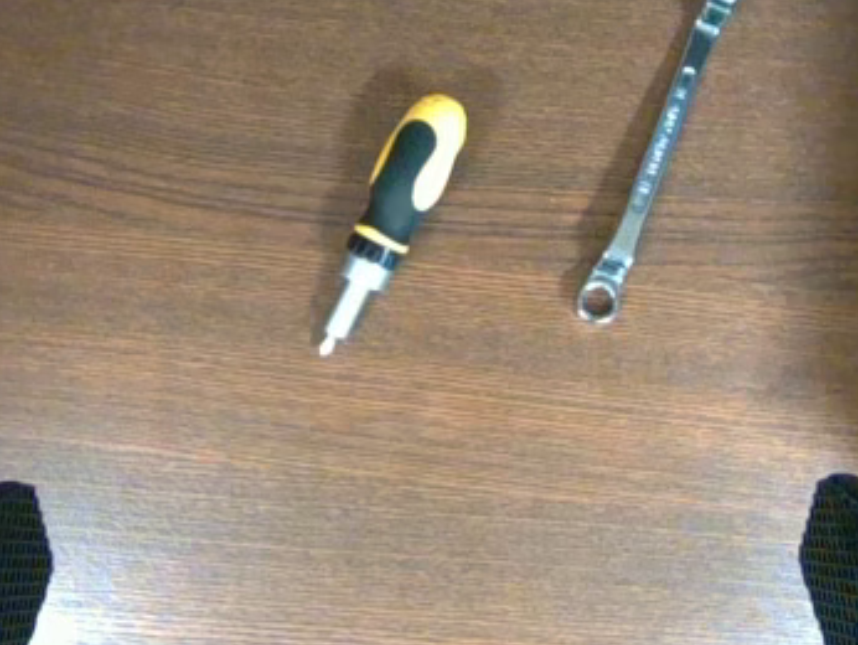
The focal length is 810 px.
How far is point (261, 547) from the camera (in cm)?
34.6
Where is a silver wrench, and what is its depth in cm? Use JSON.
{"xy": [603, 286], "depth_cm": 34.5}
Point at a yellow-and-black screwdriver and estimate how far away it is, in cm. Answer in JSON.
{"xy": [425, 140], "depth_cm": 32.6}
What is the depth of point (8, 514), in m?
0.088
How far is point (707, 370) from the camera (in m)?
0.347
